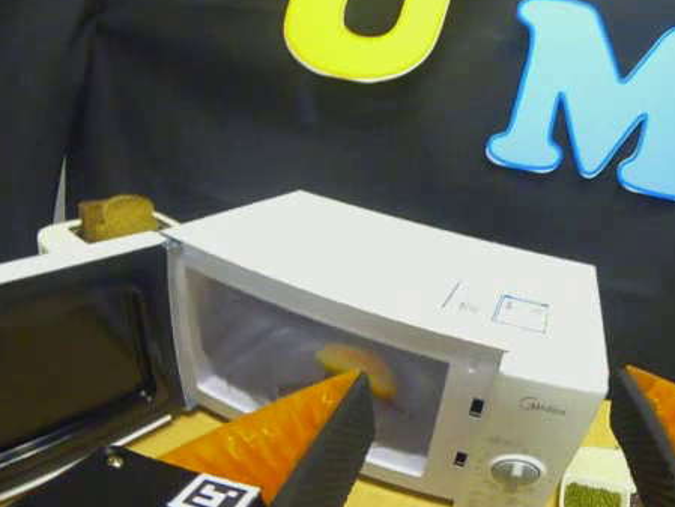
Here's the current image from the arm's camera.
Say the depth of the white microwave at [417, 292]. -> 16.1 in
Say the depth of the spot at pixel [101, 223]. -> 22.1 in
Say the depth of the spot at pixel [277, 97]. -> 29.7 in
Say the depth of the spot at pixel [674, 134]. -> 21.0 in
